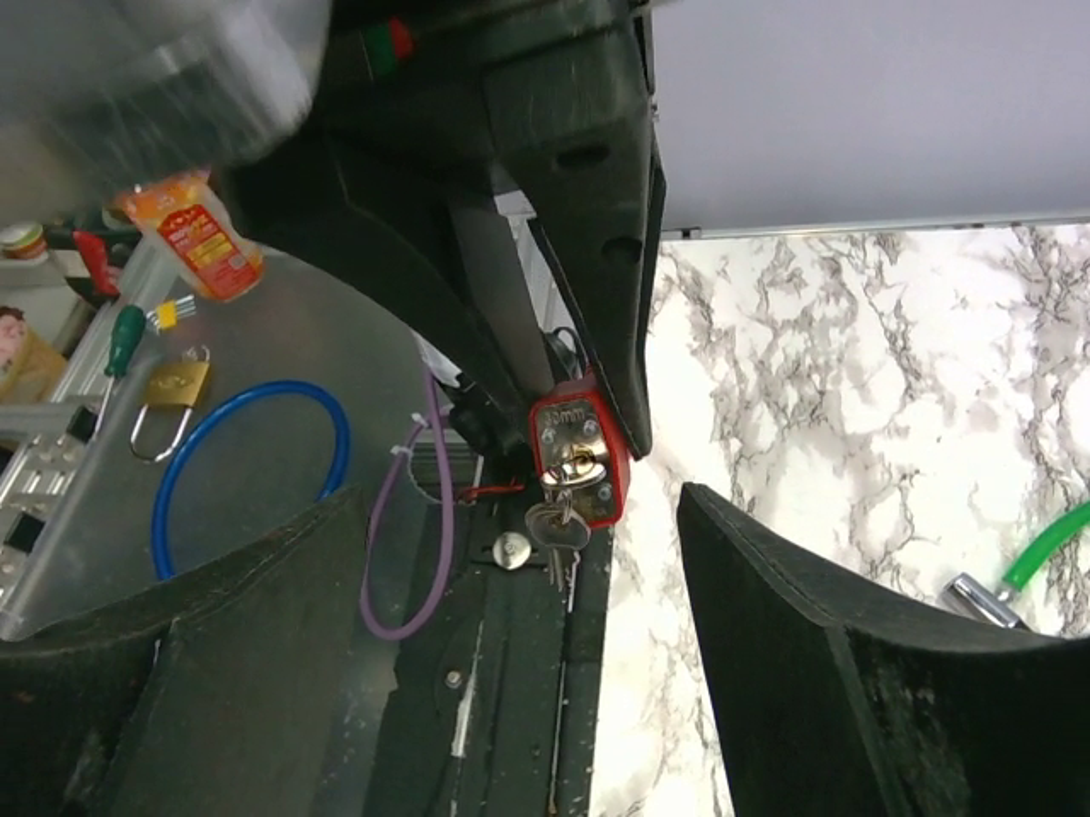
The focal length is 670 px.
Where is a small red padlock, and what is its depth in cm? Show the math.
Location: (581, 450)
Edges: (558, 386), (604, 527)
Size in pixels = sqrt((604 - 558)^2 + (527 - 386)^2) = 148 px
Actual size: about 3.7 cm
Depth = focal length * actual size / size in pixels = 670 * 3.7 / 148 = 16.8 cm
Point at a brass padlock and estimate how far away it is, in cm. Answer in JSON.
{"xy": [176, 383], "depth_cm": 66.7}
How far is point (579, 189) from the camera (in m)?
0.108
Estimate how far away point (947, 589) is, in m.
0.430
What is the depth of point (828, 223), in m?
0.649
